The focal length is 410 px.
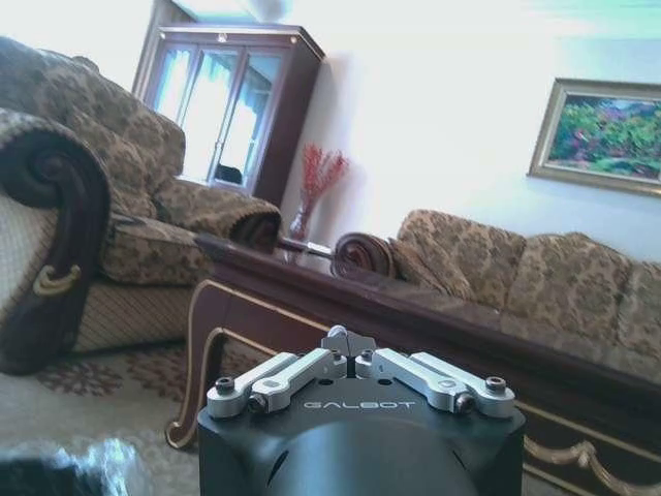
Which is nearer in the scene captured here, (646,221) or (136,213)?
(136,213)

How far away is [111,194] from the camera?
113.5 centimetres

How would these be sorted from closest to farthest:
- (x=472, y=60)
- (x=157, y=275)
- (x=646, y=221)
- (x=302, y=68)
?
(x=157, y=275) → (x=646, y=221) → (x=472, y=60) → (x=302, y=68)

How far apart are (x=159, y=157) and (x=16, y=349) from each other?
3.737 feet

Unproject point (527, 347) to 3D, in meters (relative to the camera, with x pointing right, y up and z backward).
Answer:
(0.319, -0.154, -0.635)

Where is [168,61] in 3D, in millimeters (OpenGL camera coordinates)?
(-1412, 1706, -3620)

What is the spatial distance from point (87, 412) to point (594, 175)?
280.1 centimetres

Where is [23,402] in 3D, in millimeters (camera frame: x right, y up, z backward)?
(-725, -365, -961)

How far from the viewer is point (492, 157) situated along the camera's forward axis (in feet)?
8.933

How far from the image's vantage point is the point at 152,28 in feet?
11.964

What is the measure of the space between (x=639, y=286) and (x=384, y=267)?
4.341 ft

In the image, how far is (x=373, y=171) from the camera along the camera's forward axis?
3.087 metres

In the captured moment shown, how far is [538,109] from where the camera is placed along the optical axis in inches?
103.37

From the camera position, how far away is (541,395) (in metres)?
0.639

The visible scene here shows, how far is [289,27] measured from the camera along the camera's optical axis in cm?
300.5

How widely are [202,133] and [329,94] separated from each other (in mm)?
1118

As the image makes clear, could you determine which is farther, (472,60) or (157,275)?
(472,60)

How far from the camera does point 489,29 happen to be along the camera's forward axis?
2.812m

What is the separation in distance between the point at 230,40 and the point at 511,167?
2402 millimetres

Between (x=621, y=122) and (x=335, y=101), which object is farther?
(x=335, y=101)

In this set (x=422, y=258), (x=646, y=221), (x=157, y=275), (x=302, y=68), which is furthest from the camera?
(x=302, y=68)

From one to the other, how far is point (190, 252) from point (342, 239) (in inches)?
36.50

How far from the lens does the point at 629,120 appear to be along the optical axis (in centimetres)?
239.2
